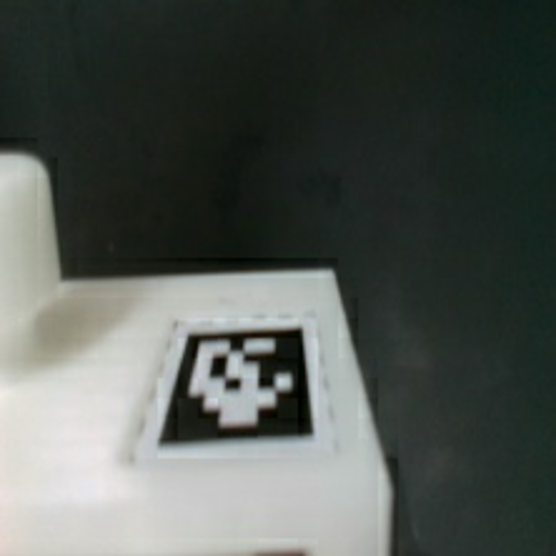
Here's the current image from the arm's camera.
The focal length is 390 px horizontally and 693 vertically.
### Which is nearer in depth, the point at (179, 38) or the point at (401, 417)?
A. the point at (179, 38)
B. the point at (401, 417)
A

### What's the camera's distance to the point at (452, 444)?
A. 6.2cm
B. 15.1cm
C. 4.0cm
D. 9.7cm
B

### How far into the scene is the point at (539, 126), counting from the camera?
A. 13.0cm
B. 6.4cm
A

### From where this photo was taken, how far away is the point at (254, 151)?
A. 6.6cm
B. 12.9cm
B

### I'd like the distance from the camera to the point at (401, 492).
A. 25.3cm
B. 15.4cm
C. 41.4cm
B

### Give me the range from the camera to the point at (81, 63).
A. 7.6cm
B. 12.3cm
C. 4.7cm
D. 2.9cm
B

